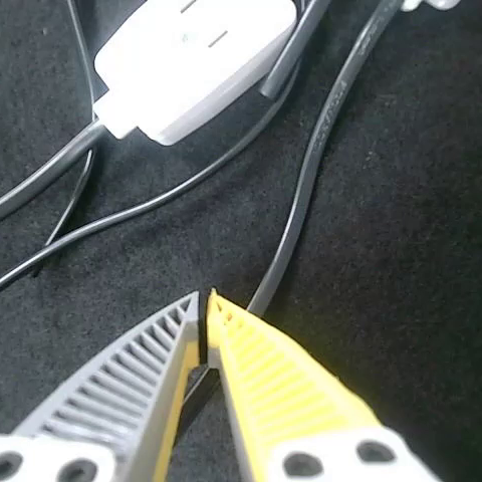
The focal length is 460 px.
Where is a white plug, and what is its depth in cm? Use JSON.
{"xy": [183, 57], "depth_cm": 11.4}
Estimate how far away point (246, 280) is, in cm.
13.1
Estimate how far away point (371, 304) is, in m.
0.125
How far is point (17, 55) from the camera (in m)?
0.146
